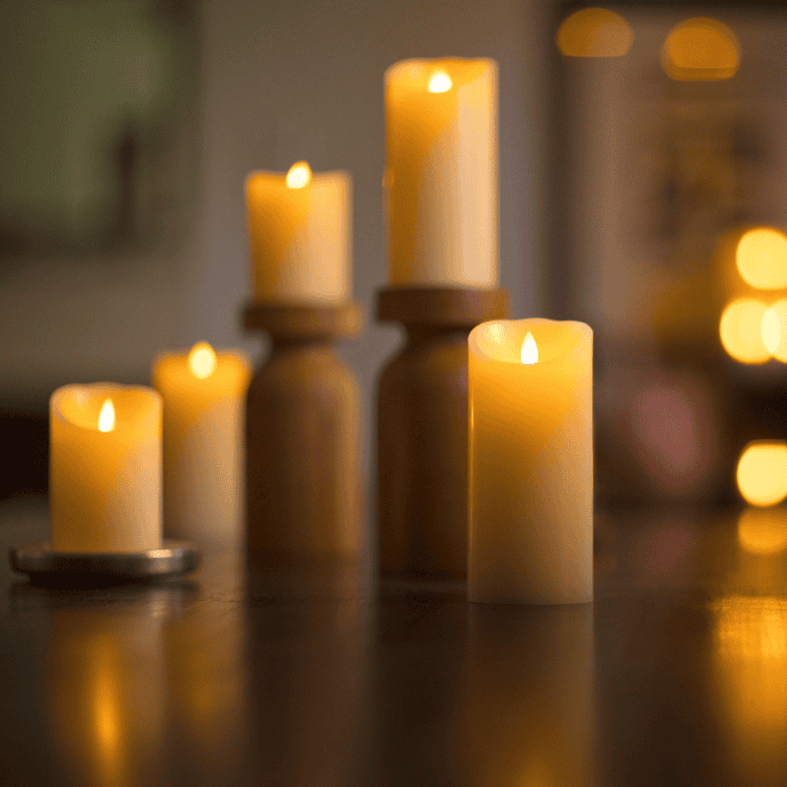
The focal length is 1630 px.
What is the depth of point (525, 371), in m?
1.020
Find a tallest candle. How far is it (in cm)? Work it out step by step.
Location: (443, 172)
Opposite edges: (440, 61), (443, 284)
Size in pixels = √((443 - 440)² + (284 - 61)²) = 223 px
Physical size ≈ 15.9 cm
Distance from the camera = focal length · physical size / size in pixels = 1630 · 15.9 / 223 = 116.2 cm
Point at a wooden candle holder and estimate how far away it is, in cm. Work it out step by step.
Location: (427, 429)
Opposite edges: (415, 575), (438, 290)
Size in pixels = √((438 - 415)² + (575 - 290)²) = 286 px
Physical size ≈ 19.8 cm
Distance from the camera = focal length · physical size / size in pixels = 1630 · 19.8 / 286 = 112.8 cm
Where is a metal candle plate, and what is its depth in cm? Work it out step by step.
Location: (104, 562)
Opposite edges: (10, 562), (197, 562)
Size in pixels = 197 - 10 = 187 px
Physical size ≈ 12.5 cm
Distance from the camera = focal length · physical size / size in pixels = 1630 · 12.5 / 187 = 109.0 cm
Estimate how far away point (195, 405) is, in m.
1.388
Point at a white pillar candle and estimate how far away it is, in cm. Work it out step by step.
Location: (529, 463)
Opposite edges: (529, 602), (532, 319)
Size in pixels = √((532 - 529)² + (602 - 319)²) = 283 px
Physical size ≈ 17.7 cm
Distance from the camera = focal length · physical size / size in pixels = 1630 · 17.7 / 283 = 101.9 cm
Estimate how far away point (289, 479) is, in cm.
124.1
